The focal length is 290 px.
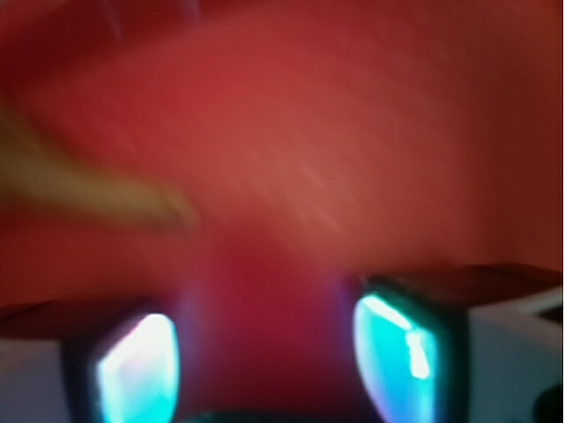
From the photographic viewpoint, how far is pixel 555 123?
0.247 feet

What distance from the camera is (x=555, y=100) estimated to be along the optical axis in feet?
0.25

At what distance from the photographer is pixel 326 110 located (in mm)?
81

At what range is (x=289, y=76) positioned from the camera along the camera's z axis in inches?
3.24

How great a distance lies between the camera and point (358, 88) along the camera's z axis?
0.265ft

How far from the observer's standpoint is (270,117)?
0.08 m
